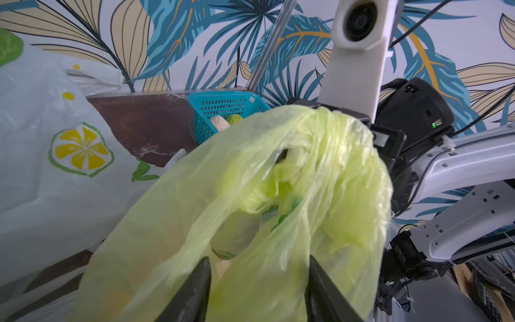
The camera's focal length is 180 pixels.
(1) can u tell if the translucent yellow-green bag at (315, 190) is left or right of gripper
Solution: right
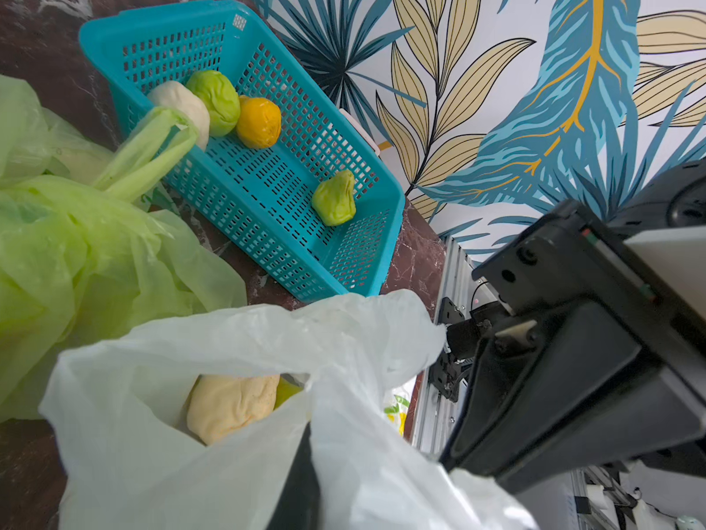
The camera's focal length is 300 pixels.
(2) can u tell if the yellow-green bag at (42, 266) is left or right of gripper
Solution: left
